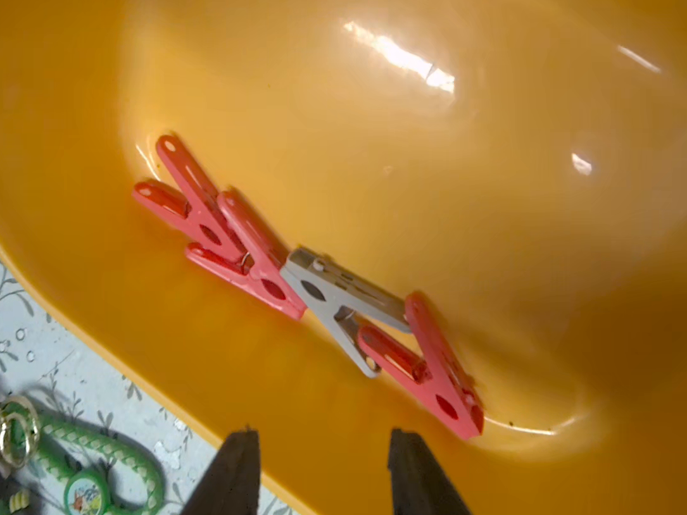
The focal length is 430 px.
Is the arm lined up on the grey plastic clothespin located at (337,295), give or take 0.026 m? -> yep
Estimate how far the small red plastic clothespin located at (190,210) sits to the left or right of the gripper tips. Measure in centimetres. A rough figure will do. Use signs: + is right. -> -6
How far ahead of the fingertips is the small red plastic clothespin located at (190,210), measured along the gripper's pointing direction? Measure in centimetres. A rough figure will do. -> 10
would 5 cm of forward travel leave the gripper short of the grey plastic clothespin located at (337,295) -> yep
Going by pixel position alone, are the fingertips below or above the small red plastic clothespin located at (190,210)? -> below
